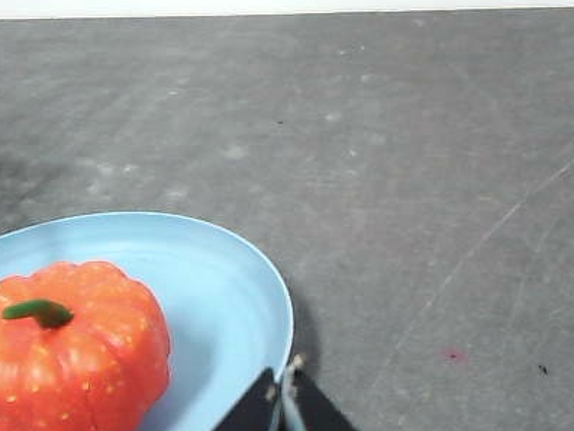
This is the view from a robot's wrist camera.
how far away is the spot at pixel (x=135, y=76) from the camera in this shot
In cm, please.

62.1 centimetres

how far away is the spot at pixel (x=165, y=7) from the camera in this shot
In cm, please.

78.6 centimetres

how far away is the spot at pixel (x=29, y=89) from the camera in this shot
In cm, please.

61.4 centimetres

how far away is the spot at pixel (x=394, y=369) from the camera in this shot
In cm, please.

28.1 centimetres

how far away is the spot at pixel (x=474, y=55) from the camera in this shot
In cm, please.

58.8 centimetres

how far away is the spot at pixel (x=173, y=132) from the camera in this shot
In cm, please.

50.6 centimetres

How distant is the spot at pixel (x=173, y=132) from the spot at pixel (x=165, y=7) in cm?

33.6 centimetres

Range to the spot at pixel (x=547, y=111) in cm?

48.3 centimetres

